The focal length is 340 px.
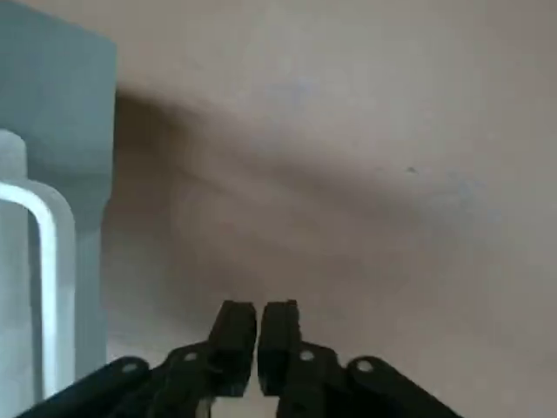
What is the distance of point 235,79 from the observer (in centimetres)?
36.1

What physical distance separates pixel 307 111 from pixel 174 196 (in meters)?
0.185

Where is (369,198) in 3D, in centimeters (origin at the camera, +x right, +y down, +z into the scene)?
(9.8, -1.6, 37.5)

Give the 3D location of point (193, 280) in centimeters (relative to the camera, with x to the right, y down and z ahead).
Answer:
(-11.2, 8.7, 43.0)

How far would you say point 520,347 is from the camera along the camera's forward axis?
1.308ft

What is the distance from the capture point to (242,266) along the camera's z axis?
41.6 centimetres

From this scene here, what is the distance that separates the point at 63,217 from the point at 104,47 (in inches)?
4.56

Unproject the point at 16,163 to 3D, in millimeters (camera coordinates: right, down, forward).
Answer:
(-122, -23, 153)

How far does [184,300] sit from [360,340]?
0.758 feet

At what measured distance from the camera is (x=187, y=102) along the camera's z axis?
1.225 ft

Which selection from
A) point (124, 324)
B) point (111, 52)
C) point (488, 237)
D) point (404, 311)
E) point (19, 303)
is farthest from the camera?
point (124, 324)

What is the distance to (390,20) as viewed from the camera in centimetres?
32.8

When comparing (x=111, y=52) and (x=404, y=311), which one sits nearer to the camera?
(x=111, y=52)

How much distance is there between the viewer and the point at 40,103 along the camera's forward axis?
0.168 m

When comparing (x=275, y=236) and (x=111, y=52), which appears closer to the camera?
(x=111, y=52)

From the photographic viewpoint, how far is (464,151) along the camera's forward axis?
0.350 metres

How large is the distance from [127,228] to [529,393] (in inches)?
21.25

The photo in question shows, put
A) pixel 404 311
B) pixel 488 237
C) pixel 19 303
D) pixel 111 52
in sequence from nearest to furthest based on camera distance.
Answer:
pixel 19 303 → pixel 111 52 → pixel 488 237 → pixel 404 311

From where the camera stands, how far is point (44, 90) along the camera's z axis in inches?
6.67

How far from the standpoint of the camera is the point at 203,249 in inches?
16.41

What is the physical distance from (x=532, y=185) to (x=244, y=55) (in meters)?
0.331

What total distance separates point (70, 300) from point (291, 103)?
27.8 centimetres
